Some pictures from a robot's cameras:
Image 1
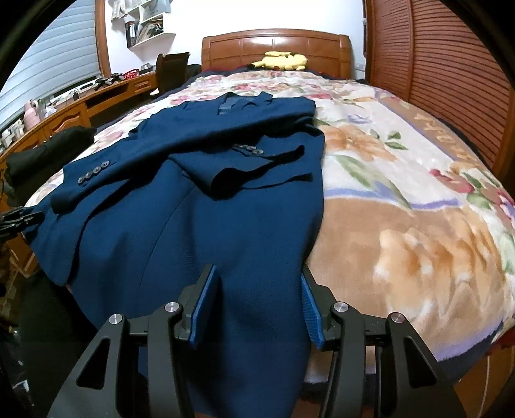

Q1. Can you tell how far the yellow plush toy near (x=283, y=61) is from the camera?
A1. 128cm.

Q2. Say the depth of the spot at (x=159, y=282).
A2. 12cm.

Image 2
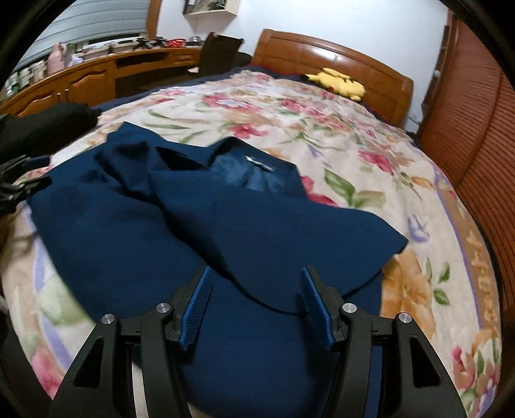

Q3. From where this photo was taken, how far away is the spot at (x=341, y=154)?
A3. 55cm.

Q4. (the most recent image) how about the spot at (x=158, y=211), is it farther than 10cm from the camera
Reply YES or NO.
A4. YES.

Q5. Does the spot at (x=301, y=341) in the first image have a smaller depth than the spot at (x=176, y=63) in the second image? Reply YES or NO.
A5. YES.

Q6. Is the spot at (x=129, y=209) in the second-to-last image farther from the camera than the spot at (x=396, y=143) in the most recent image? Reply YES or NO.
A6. NO.

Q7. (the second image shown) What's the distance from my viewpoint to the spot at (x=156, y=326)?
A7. 7cm.

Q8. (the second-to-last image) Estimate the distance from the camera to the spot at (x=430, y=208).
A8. 15cm.

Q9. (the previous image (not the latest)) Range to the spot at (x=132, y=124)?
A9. 57cm.

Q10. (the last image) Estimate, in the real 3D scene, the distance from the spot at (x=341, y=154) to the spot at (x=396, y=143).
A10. 64cm.

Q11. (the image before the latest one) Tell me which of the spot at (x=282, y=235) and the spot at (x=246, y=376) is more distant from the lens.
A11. The spot at (x=282, y=235).

